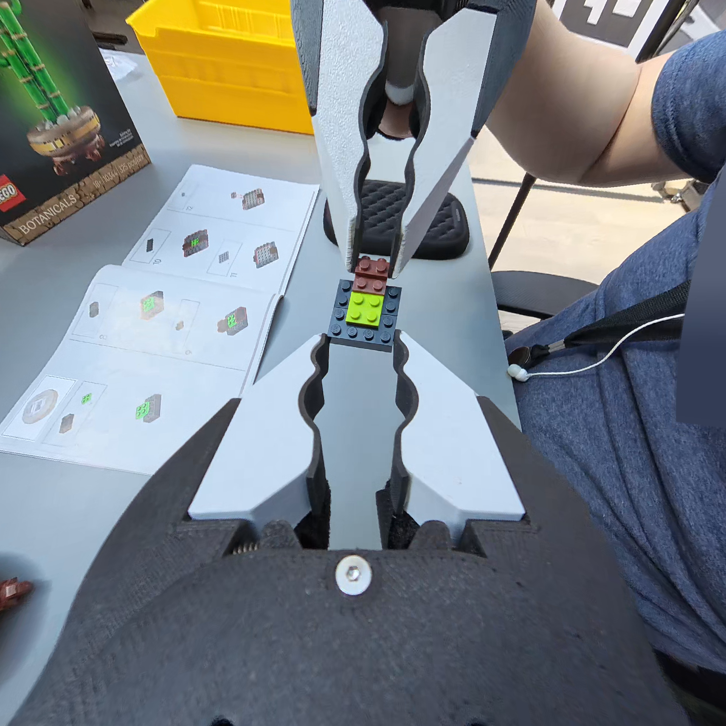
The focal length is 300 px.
the spot at pixel column 550, row 348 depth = 288mm
est. distance the spot at pixel column 82, row 332 to the spot at pixel column 254, row 159 = 326mm
range to the spot at pixel column 49, row 547 = 206mm
farther from camera (the spot at pixel column 82, row 332 vs the spot at pixel column 254, row 159) = the spot at pixel column 254, row 159
